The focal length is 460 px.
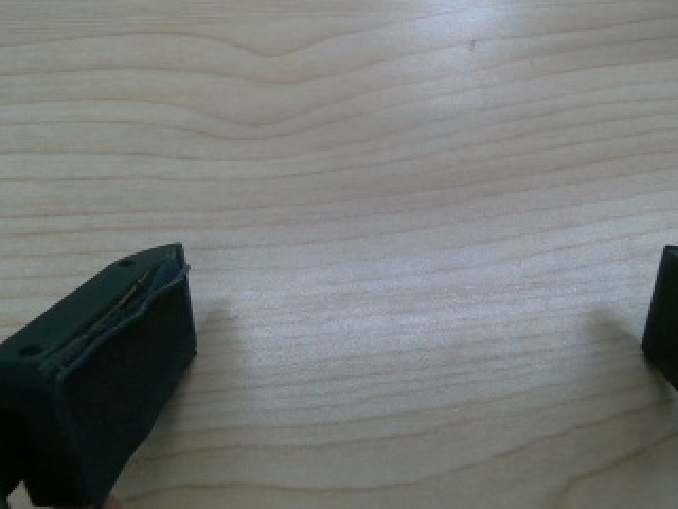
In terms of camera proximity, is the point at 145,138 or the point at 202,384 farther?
the point at 145,138

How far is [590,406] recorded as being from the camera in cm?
11.3

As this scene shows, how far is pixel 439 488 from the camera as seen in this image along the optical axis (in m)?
0.108

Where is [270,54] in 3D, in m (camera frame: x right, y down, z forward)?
(-0.026, -0.076, 0.175)

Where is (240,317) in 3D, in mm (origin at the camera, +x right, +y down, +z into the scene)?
(-27, 18, 131)

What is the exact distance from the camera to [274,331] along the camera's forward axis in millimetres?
128

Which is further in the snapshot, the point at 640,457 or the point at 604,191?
the point at 604,191

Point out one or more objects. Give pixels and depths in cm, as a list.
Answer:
- tabletop (399, 160): 15.0 cm

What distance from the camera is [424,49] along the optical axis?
0.562ft

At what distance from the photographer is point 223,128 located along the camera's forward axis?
16.1cm

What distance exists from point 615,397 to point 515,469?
3.3 cm

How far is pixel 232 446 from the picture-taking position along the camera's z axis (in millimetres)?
116

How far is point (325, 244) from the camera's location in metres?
0.139

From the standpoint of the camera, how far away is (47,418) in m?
0.061

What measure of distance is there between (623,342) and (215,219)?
0.406 ft

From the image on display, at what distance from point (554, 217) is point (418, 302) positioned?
51 millimetres

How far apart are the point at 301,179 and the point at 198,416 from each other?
3.00 inches

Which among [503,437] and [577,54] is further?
[577,54]
